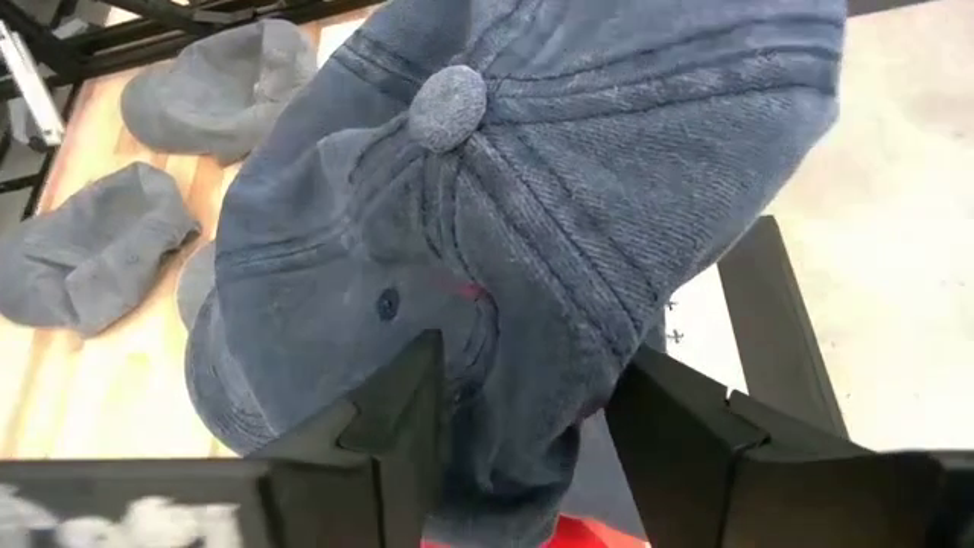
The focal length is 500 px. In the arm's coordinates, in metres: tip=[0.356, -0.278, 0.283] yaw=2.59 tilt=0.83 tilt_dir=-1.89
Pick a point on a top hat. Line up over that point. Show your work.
Top hat: pixel (518, 198)
Spot straight below the gripper: (531, 358)
Error right in the image ~ 0.005 m, after correcting for the viewing angle (in raw pixels, the point is left of the landing spot)
Error up in the image ~ 0.018 m
Image right, in the arm's axes = (cos(yaw), sin(yaw)) = (cos(2.59), sin(2.59)) = (-0.852, 0.524)
Image up, in the arm's axes = (-sin(yaw), cos(yaw)) = (-0.524, -0.852)
Move = error right * image right + error up * image up = 0.005 * (-0.852, 0.524) + 0.018 * (-0.524, -0.852) = (-0.014, -0.013) m
Goal = tip + move = (0.356, -0.278) + (-0.014, -0.013) = (0.342, -0.291) m
Distance to move = sqrt((-0.014)**2 + (-0.013)**2) = 0.019 m
Lined up before the move (within 0.02 m)? 0.019 < 0.02, so yes
